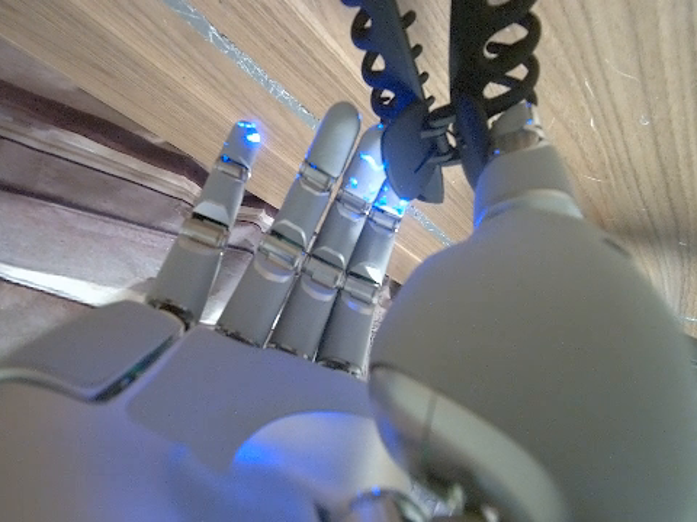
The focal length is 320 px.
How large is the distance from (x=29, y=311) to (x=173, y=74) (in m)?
0.307

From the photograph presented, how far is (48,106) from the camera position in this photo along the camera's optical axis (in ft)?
1.114

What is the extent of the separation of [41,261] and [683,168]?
0.578m

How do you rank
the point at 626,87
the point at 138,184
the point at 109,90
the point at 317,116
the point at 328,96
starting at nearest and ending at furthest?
the point at 626,87
the point at 328,96
the point at 317,116
the point at 109,90
the point at 138,184

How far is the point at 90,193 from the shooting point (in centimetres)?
35.4

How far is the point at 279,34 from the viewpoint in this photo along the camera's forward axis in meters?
0.222

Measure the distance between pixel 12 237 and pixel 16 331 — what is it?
108 mm

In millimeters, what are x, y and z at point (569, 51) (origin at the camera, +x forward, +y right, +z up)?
(186, 113, 100)

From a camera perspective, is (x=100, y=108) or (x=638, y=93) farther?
(x=100, y=108)

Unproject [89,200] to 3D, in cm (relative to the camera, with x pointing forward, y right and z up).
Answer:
(35.2, -30.5, 6.6)

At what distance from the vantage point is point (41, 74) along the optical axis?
340mm

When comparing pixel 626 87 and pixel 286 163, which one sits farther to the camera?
pixel 286 163

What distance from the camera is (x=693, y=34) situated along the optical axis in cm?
16.6

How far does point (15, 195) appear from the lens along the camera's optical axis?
301mm

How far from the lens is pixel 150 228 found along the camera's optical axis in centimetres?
41.1

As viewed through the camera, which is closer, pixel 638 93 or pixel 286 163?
pixel 638 93

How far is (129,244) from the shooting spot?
0.399 metres

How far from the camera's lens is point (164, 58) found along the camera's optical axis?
0.276 m

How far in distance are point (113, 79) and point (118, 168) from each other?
9.7 centimetres

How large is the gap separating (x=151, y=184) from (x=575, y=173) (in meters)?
0.460

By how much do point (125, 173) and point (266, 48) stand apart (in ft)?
0.892

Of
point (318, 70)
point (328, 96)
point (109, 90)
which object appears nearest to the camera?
point (318, 70)

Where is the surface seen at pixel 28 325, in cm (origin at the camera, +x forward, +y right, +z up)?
(34.3, -37.9, -7.1)
